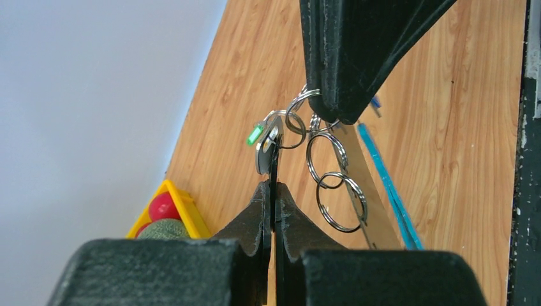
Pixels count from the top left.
Is the surface at (x=117, y=206) or the surface at (x=35, y=183) the nearer one?
(A) the surface at (x=117, y=206)
(B) the surface at (x=35, y=183)
-> B
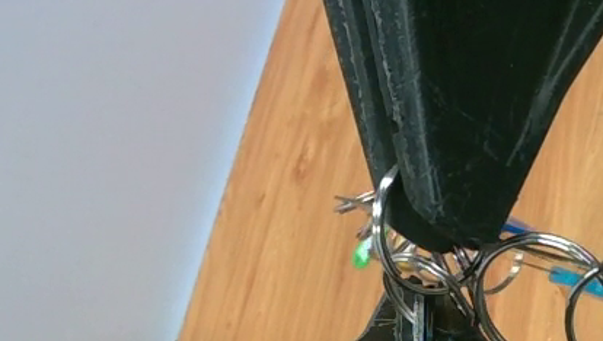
Is the surface at (x=405, y=61) or the surface at (x=171, y=268) the nearer one?
(A) the surface at (x=405, y=61)
(B) the surface at (x=171, y=268)
-> A
